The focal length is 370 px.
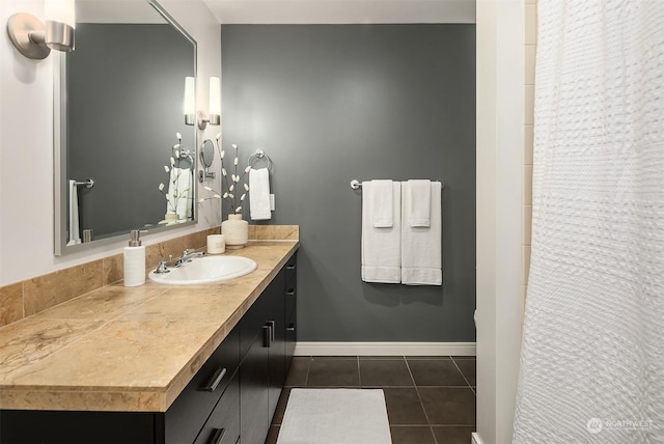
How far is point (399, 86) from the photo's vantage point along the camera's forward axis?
8.84 ft

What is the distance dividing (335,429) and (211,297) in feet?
3.59

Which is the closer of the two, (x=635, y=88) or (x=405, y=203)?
(x=635, y=88)

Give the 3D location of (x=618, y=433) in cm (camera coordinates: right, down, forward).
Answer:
(63, 47, 81)

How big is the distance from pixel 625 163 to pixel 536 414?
73 cm

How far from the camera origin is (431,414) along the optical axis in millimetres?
1971

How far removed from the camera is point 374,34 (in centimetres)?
269

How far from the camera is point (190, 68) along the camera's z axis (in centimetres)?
213

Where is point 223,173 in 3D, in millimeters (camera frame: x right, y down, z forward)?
(-797, -355, 2705)

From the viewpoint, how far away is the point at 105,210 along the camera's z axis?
1.38m

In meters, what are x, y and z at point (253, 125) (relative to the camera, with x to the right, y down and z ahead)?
(-0.58, -0.72, 2.72)

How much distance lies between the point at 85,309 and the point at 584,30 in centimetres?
154

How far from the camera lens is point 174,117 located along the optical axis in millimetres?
1928

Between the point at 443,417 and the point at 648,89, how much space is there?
1.78 metres

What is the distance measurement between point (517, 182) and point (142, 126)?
5.14ft

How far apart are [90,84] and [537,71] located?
1.47m

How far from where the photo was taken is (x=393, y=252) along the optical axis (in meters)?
2.67

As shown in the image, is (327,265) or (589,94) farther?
(327,265)

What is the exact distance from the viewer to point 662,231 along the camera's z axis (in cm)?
69

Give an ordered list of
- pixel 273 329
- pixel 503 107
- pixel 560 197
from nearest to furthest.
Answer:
pixel 560 197 < pixel 503 107 < pixel 273 329

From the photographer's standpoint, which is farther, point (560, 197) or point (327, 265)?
point (327, 265)

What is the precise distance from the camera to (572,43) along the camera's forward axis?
36.9 inches

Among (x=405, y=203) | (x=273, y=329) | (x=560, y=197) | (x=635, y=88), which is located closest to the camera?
(x=635, y=88)
